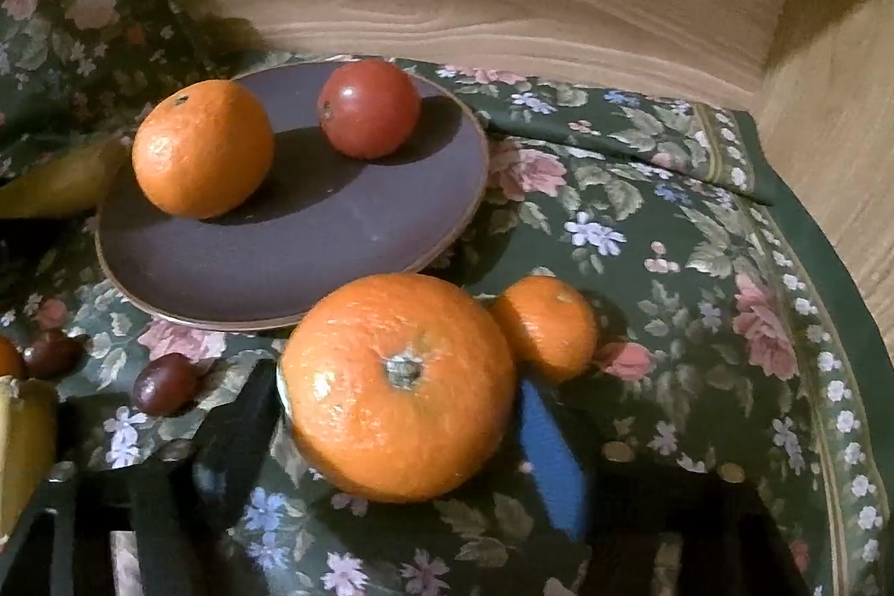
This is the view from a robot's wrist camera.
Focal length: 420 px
Q1. Would the smaller orange at pixel column 547, row 325 need a longer hook than the red fruit at pixel column 369, row 108 to pull it in to the camera?
A1. no

Q2. Which way should the camera pan to push the dark plate at pixel column 298, row 251 out of the frame as quickly as possible: left or right?
A2. right

Q3. Would `dist(the smaller orange at pixel column 547, row 325) > dist(the red fruit at pixel column 369, row 108)` evaluate to true, with dist measured from the camera?
A3. no

Q4. From the camera's view, which of the two is not the leftmost: the smaller orange at pixel column 547, row 325 or the big orange at pixel column 399, row 386?
A4. the smaller orange

Q5. Reading the objects left to right like words in a sentence, does the smaller orange at pixel column 547, row 325 come before or after the big orange at pixel column 399, row 386?
A5. after

Q6. In an unaltered print of this photo, which half, left or right, should you tell a friend to check for the part of the dark plate at pixel column 298, row 251?
A6. left

